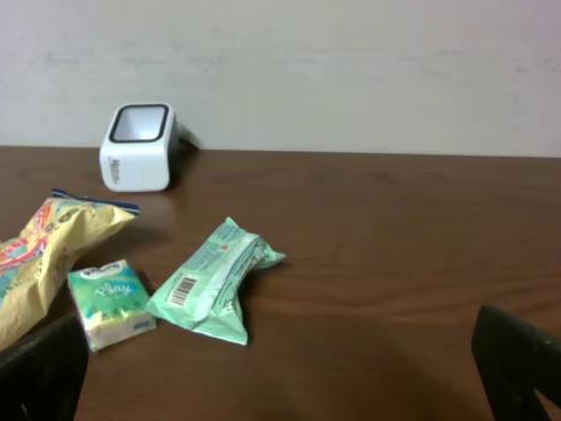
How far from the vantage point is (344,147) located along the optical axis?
0.608 metres

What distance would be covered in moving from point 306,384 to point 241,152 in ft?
1.373

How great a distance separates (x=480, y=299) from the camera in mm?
330

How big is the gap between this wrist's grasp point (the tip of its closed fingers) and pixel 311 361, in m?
0.201

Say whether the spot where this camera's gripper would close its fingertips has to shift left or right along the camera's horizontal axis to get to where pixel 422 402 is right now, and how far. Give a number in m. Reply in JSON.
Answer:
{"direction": "right", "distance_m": 0.096}

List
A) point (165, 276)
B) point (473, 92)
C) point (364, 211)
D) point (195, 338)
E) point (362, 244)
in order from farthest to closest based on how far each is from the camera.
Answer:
point (473, 92), point (364, 211), point (362, 244), point (165, 276), point (195, 338)

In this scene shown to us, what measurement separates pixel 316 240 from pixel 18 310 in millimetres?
270

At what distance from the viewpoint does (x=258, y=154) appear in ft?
1.980

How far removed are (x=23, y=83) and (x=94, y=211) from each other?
41.2 cm

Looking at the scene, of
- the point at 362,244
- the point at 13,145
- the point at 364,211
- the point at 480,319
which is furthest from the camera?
the point at 13,145

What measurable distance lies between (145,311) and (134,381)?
51 mm

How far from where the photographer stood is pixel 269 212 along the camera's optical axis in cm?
45.7

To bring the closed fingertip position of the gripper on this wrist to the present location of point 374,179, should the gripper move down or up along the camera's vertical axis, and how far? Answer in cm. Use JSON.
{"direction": "up", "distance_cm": 7.7}

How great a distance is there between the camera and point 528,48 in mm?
517

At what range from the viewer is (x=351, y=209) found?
1.508 ft

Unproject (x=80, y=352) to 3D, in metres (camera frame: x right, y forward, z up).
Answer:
(-0.048, 0.089, -0.034)

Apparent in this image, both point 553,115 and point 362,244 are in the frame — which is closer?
point 362,244

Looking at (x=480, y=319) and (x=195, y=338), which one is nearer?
(x=480, y=319)

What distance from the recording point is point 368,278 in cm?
35.5

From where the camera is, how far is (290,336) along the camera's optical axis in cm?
30.0

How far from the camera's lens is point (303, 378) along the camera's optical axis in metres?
0.268

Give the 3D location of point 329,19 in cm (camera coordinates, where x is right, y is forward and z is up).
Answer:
(6.6, 51.5, 26.0)

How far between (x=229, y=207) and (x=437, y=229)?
0.792 feet

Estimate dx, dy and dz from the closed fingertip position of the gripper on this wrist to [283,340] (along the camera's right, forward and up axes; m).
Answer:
(0.004, 0.201, -0.067)

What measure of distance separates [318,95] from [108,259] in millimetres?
371

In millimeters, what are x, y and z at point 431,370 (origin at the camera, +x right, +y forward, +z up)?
(108, 272, -114)
